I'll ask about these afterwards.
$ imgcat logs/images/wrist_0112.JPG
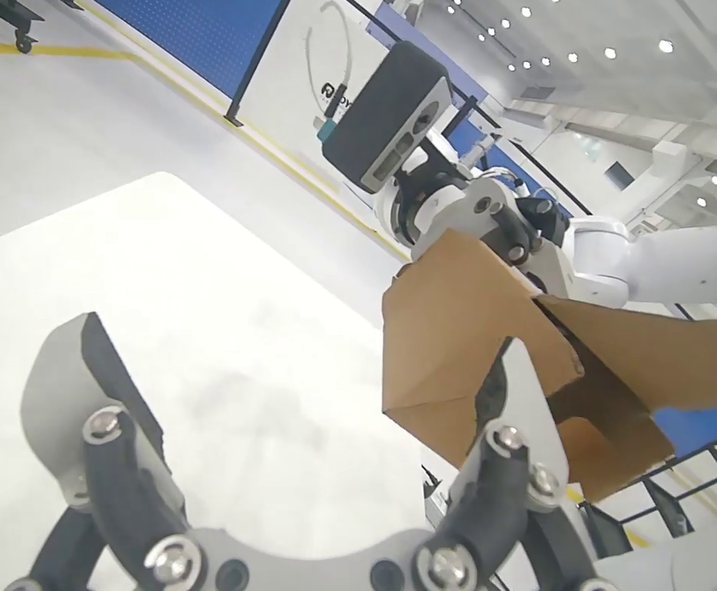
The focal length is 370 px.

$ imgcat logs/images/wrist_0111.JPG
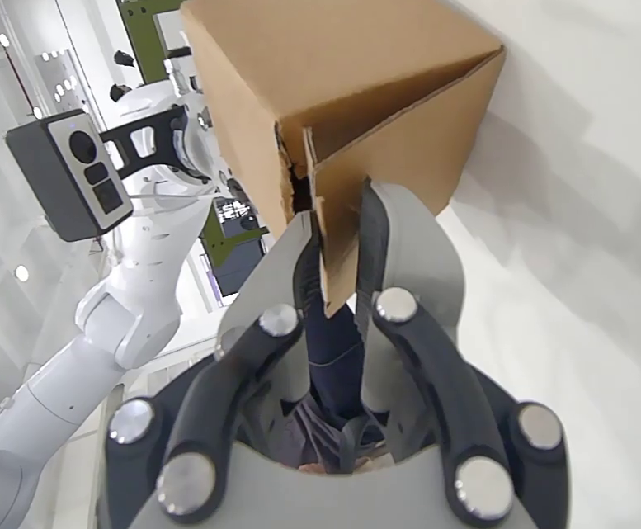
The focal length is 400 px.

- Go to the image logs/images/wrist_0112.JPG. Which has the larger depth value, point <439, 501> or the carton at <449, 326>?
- Point <439, 501>
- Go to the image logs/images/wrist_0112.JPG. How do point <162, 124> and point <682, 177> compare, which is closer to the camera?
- Point <162, 124>
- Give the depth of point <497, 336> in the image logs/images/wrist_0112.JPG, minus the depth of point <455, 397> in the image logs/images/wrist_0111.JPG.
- 0.2 ft
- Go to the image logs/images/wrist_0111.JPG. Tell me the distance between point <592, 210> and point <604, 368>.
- 0.2 ft
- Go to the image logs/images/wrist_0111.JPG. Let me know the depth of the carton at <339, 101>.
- 0.3 ft
